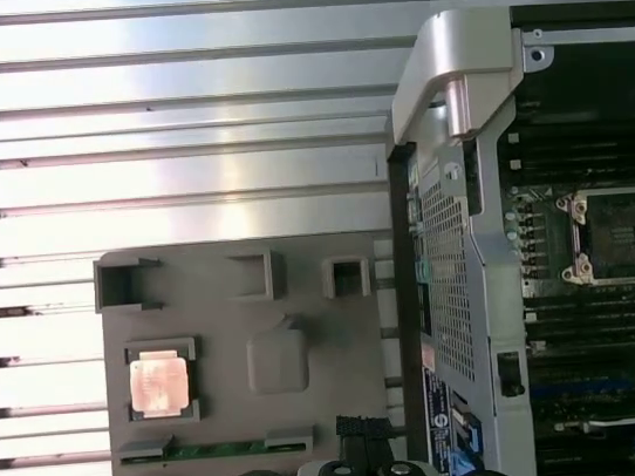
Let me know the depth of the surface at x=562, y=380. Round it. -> It's about 34cm away.
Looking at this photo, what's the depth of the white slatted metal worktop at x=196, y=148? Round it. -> Roughly 38cm.
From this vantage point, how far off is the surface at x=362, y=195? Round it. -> Around 38cm.
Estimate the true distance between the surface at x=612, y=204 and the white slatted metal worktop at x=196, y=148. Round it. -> Looks like 33cm.
